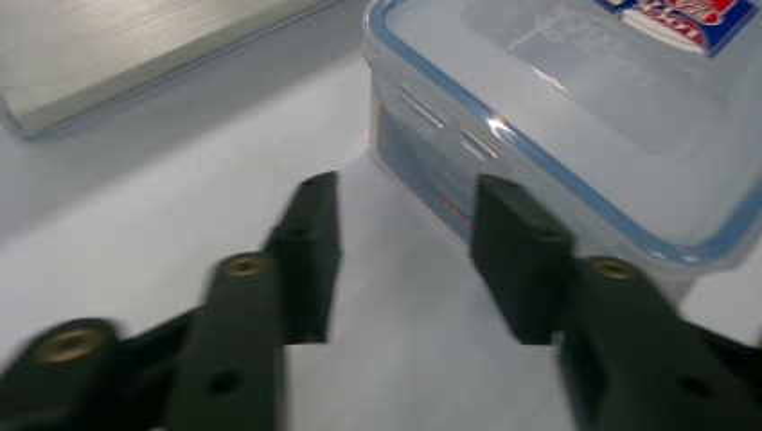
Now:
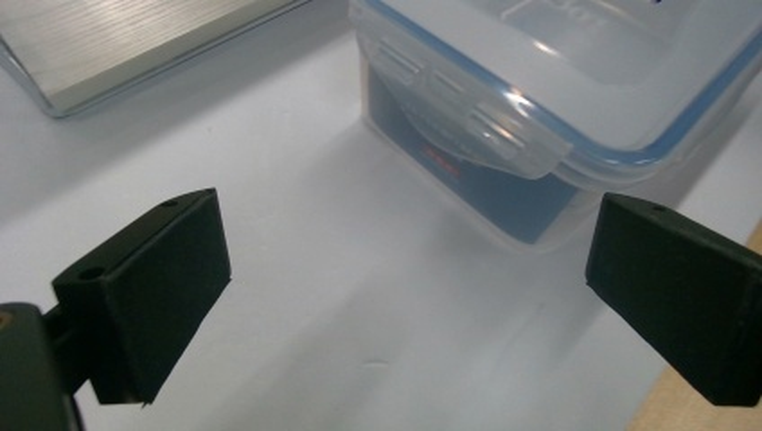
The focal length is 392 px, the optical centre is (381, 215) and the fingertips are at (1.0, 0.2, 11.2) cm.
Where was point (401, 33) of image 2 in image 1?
[424, 80]
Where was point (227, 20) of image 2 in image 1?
[223, 34]
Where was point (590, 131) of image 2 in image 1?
[638, 214]
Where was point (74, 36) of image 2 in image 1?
[50, 46]
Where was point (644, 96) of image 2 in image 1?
[698, 173]
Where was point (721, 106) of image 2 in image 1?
out of view
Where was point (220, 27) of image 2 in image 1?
[213, 41]
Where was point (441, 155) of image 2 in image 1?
[457, 209]
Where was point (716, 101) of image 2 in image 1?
out of view
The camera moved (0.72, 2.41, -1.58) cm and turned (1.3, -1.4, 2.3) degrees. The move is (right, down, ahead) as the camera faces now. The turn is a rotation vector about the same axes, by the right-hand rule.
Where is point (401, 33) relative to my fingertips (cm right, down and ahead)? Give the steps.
Match in image 1: (424, 80)
Lens distortion: small
Corrected for the turn = (424, 80) rotated by (-1.3, 1.4, -2.3) degrees = (428, 88)
Parallax in y = 88 - 33 = 55 px
Pixels from centre = 88 - 215 = -127 px
Depth = (focal length × move down - pixels from centre × move ahead) / parallax = (392 × 2.41 - (-127) × (-1.58)) / 55 = (944.72 - 200.66) / 55 = 744.06 / 55 = 13.5 cm
Right of the camera = (x - centre x) × depth / focal length = (401 - 381) × 13.5 / 392 = 0.7 cm
Down from the camera = (y - centre y) × depth / focal length = (33 - 215) × 13.5 / 392 = -6.3 cm
From the fingertips = (right, down, depth) - fingertips = (0.7, -6.3, 13.5) - (1.0, 0.2, 11.2) = (-0.3, -6.5, 2.3) cm
Would the fingertips close on that exact spot? no
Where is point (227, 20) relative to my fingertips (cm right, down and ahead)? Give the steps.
Match in image 1: (223, 34)
Lens distortion: small
Corrected for the turn = (223, 34) rotated by (-1.3, 1.4, -2.3) degrees = (229, 52)
Parallax in y = 52 - 20 = 32 px
Pixels from centre = 52 - 215 = -163 px
Depth = (focal length × move down - pixels from centre × move ahead) / parallax = (392 × 2.41 - (-163) × (-1.58)) / 32 = (944.72 - 257.54) / 32 = 687.18 / 32 = 21.5 cm
Right of the camera = (x - centre x) × depth / focal length = (227 - 381) × 21.5 / 392 = -8.4 cm
Down from the camera = (y - centre y) × depth / focal length = (20 - 215) × 21.5 / 392 = -10.7 cm
From the fingertips = (right, down, depth) - fingertips = (-8.4, -10.7, 21.5) - (1.0, 0.2, 11.2) = (-9.4, -10.9, 10.3) cm
Would the fingertips close on that exact spot? no
